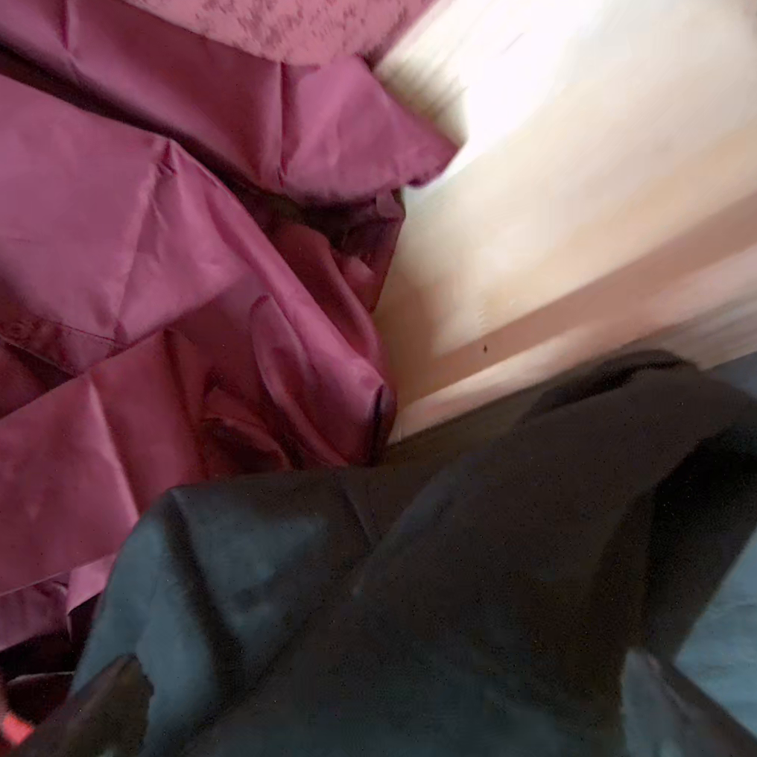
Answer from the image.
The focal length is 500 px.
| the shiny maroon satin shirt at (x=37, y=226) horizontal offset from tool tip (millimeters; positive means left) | +191 |
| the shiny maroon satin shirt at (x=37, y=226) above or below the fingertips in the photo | above |
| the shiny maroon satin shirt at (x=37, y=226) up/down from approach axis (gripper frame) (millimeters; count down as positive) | -43 |
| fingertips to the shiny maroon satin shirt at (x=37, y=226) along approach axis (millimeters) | 222 |
